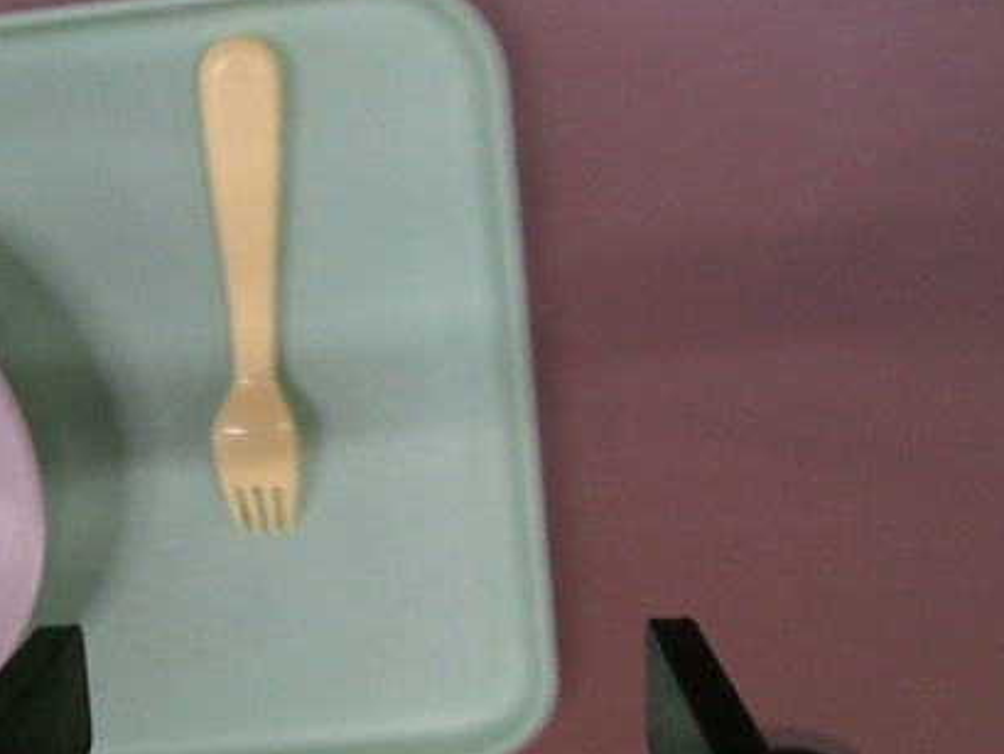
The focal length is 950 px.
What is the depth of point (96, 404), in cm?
30.4
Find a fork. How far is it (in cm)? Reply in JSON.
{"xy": [241, 77], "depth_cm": 27.1}
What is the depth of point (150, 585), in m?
0.32
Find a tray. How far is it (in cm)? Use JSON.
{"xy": [18, 151], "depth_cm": 28.1}
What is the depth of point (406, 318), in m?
0.30
